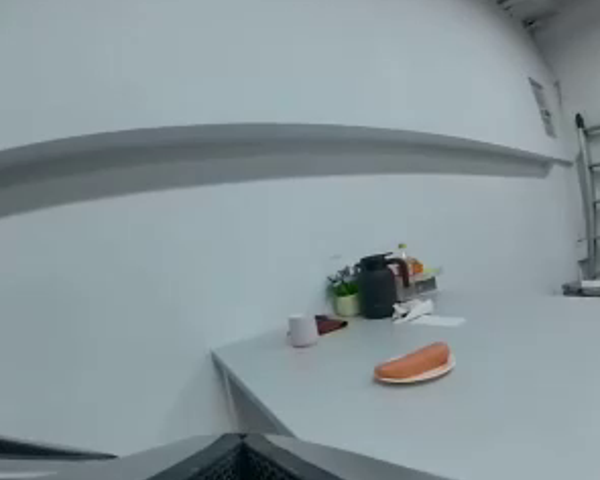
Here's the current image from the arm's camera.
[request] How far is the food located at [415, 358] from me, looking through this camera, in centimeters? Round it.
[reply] I'd estimate 57 centimeters.
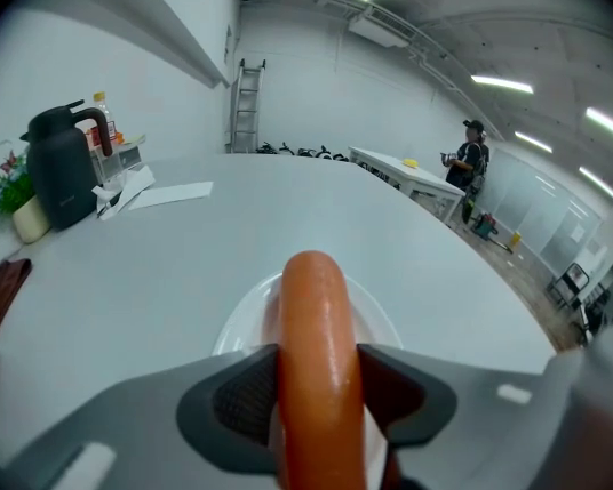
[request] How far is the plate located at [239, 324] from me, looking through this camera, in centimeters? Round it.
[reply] I'd estimate 10 centimeters.
